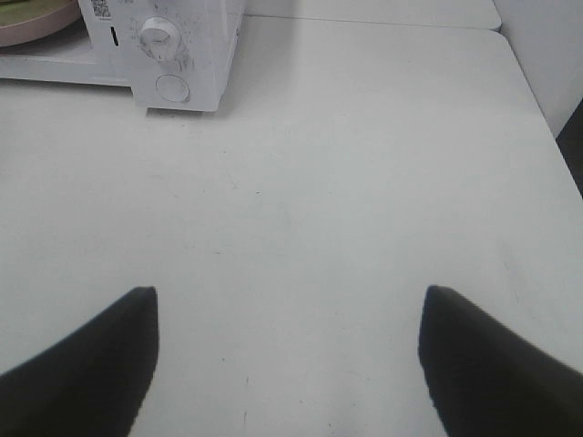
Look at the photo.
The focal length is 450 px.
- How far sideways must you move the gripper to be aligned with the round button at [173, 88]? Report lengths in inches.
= 4.7 left
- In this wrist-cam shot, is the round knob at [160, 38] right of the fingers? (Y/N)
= N.
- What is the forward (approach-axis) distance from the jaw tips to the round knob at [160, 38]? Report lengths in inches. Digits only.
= 14.0
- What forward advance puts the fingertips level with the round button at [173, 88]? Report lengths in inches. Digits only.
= 16.0
